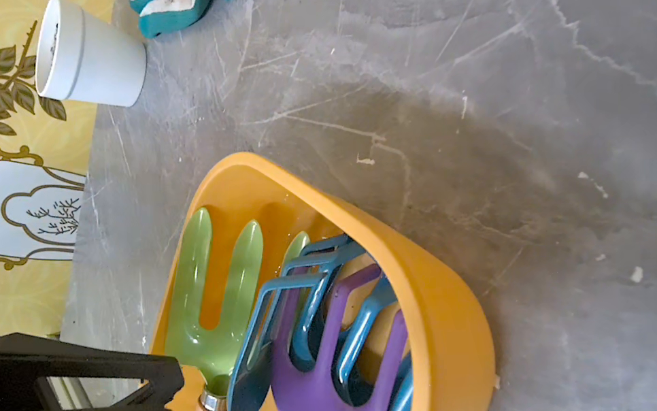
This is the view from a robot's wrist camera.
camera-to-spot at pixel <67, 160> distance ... 24.7 in.
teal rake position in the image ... <309, 311>
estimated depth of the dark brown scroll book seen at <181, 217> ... No dark brown scroll book in this image.
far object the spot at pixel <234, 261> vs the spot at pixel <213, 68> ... The spot at pixel <213, 68>.
